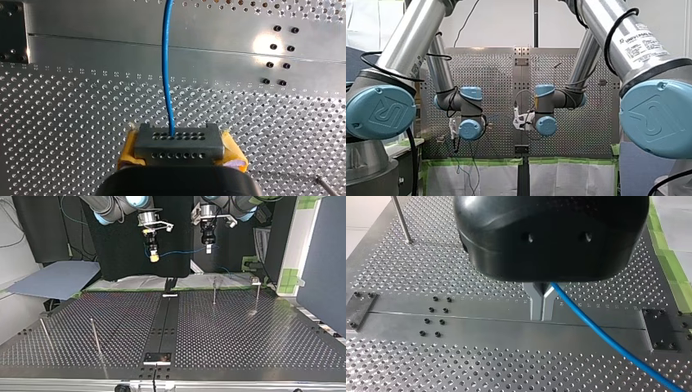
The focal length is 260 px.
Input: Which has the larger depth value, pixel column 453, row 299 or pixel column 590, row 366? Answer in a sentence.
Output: Pixel column 453, row 299 is the more distant one.
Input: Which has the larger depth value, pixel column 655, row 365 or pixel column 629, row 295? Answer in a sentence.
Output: Pixel column 629, row 295 is the more distant one.
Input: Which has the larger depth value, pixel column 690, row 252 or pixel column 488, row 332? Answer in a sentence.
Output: Pixel column 690, row 252 is the more distant one.
